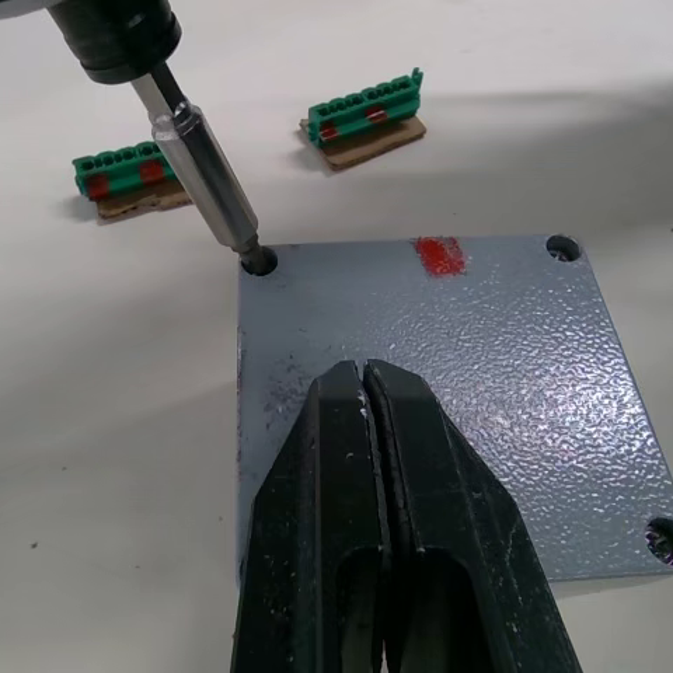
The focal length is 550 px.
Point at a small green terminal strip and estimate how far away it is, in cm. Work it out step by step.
Position in the image: (390, 101)
Edges: (308, 131), (419, 90)
Size in pixels = √((419 − 308)² + (131 − 90)²) = 118 px
Real size ≈ 4.3 cm
Distance = focal length × real size ÷ size in pixels = 550 × 4.3 ÷ 118 = 20.0 cm
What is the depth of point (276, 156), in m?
0.20
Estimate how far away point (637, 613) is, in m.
0.11
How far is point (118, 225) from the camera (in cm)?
17.9
